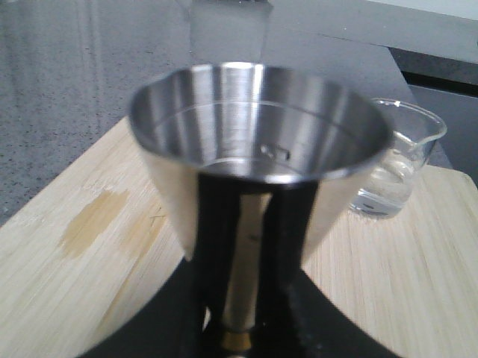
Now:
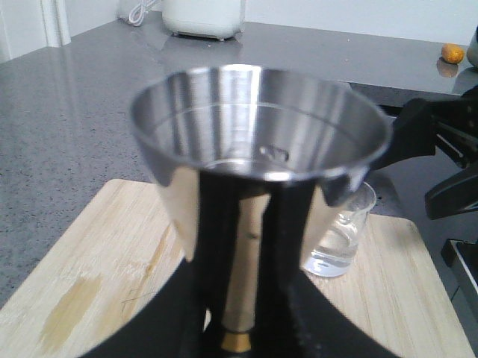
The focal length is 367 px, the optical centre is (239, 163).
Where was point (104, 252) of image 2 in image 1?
[131, 170]
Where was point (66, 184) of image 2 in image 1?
[90, 110]
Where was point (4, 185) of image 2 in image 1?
[25, 104]
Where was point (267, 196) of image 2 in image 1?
moved
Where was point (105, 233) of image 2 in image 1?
[132, 153]
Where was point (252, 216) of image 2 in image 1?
moved
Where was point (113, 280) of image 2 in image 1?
[141, 197]
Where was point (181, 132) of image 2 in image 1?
moved
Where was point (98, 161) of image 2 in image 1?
[123, 92]
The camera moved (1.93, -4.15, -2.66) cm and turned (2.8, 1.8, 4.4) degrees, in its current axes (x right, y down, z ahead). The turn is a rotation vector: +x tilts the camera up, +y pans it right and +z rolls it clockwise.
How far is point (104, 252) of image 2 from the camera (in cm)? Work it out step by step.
Same point in image 1: (131, 170)
Lens distortion: small
Without the rotation = (131, 170) rotated by (-2.8, -1.8, -4.4) degrees = (120, 197)
Disparity in y = 197 − 252 = -55 px
Pixels from centre = 197 − 163 = 34 px
Depth = (focal length × move down − pixels from centre × move ahead) ÷ disparity = (367 × (-4.15) − 34 × (-2.66)) ÷ (-55) = (-1523.05 − (-90.44)) ÷ (-55) = -1432.61 ÷ (-55) = 26.0 cm
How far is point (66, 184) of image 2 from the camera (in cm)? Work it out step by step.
Same point in image 1: (90, 110)
Lens distortion: small
Without the rotation = (90, 110) rotated by (-2.8, -1.8, -4.4) degrees = (74, 140)
Disparity in y = 140 − 184 = -44 px
Pixels from centre = 140 − 163 = -23 px
Depth = (focal length × move down − pixels from centre × move ahead) ÷ disparity = (367 × (-4.15) − (-23) × (-2.66)) ÷ (-44) = (-1523.05 − 61.18) ÷ (-44) = -1584.23 ÷ (-44) = 36.0 cm
